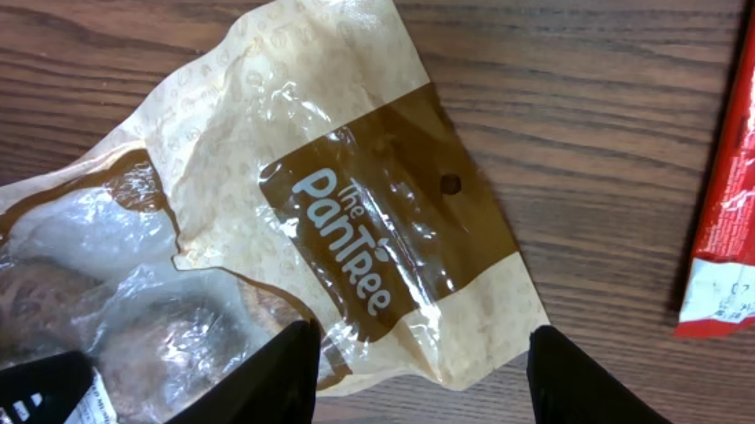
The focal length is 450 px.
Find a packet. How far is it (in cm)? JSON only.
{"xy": [283, 175], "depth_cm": 15.1}
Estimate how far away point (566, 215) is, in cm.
16.3
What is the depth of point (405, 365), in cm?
17.2
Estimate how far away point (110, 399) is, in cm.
17.6
